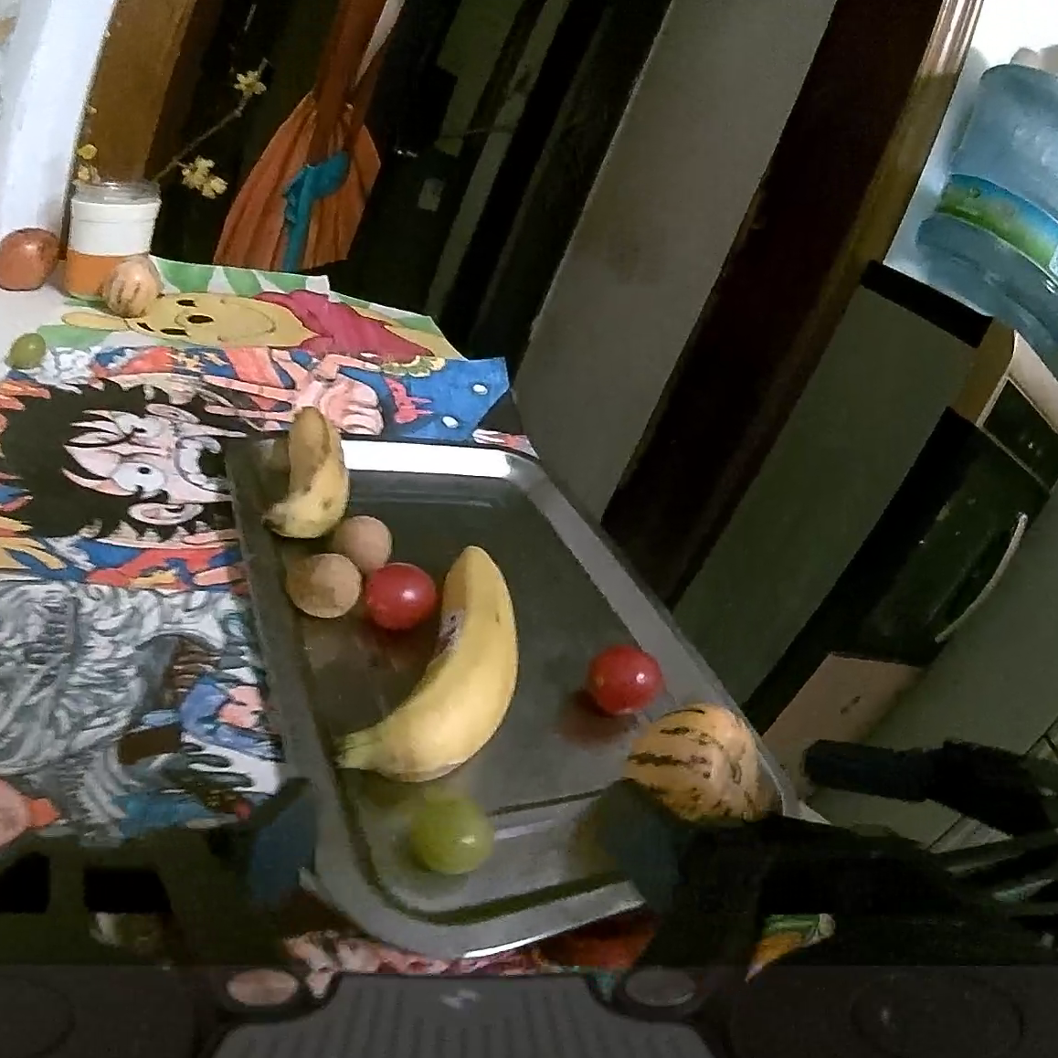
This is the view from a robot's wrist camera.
### If the orange fruit at (24, 259) is to end up where the big banana at (456, 680) is now, must it go right or left in the camera view?
right

### To crop the small banana at (310, 483) out of this picture while leaving the orange fruit at (24, 259) in, which edge, right or left, should the crop come from?
right

### If a vertical line is drawn on the image halfway between the green grape at (451, 835) and the striped yellow melon, is the green grape at (451, 835) to its left or right?
left

### After swapping the positions of the striped yellow melon and the big banana at (456, 680) in an editor, which side of the big banana at (456, 680) is the striped yellow melon on, right or left?
left

### Would the small banana at (310, 483) be right of centre in a horizontally flipped copy of this image?
yes

### Turn the image a quarter turn anticlockwise: which of the orange fruit at (24, 259) or the striped yellow melon is then nearer the left-hand edge?
the orange fruit

